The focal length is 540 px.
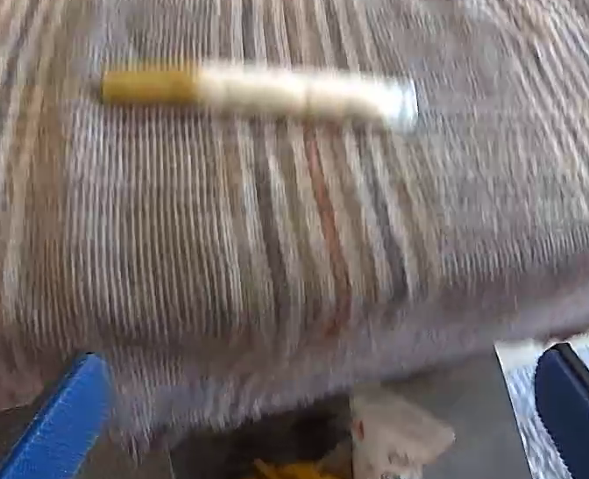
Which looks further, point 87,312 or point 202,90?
point 202,90

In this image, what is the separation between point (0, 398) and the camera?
162 mm

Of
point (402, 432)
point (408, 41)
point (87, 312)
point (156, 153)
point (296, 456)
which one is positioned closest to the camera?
point (87, 312)

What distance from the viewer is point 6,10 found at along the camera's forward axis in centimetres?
17.8

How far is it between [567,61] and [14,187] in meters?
0.224

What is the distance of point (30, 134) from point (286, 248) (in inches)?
3.46

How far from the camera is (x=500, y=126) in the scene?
0.597 feet

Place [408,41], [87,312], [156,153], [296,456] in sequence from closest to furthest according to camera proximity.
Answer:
1. [87,312]
2. [156,153]
3. [408,41]
4. [296,456]

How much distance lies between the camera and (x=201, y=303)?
138 millimetres

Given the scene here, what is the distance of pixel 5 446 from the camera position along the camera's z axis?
0.251ft

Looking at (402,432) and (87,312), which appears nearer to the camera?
(87,312)

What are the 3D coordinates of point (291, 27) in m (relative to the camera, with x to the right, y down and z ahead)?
(-0.002, -0.078, 0.190)

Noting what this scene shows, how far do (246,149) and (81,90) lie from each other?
0.060 meters

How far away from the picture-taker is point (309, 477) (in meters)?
0.403

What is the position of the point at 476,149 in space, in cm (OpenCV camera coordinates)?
(6.2, -3.0, 17.5)

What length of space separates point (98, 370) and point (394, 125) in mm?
120

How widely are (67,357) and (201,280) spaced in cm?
4.3

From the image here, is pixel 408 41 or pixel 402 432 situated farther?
pixel 402 432

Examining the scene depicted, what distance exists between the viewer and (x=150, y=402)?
0.198 meters

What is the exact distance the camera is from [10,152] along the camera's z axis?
0.149 metres

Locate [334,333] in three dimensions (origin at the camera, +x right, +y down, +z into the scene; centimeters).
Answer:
(1.2, 2.8, 15.7)

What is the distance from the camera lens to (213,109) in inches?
6.56
